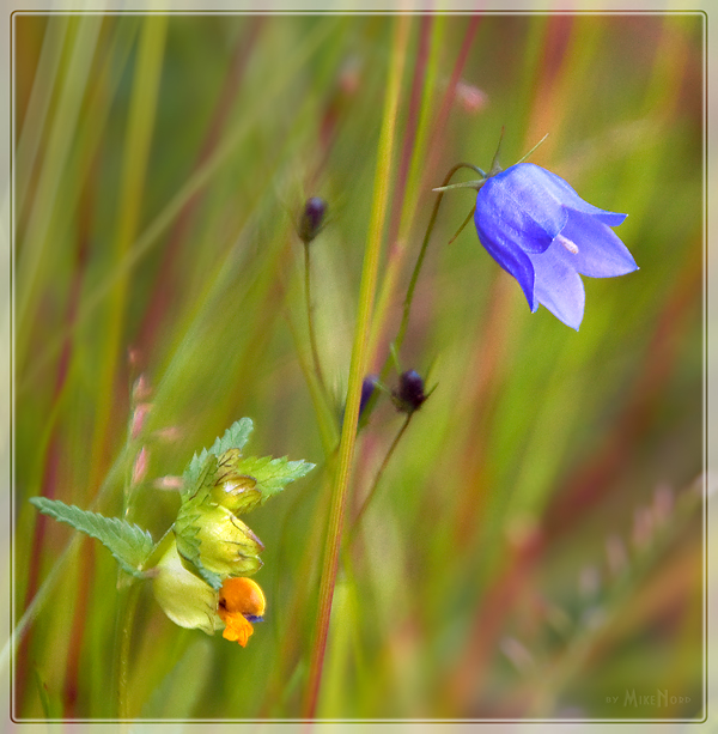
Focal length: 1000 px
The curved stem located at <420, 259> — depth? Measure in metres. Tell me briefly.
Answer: Close to 0.13 meters.
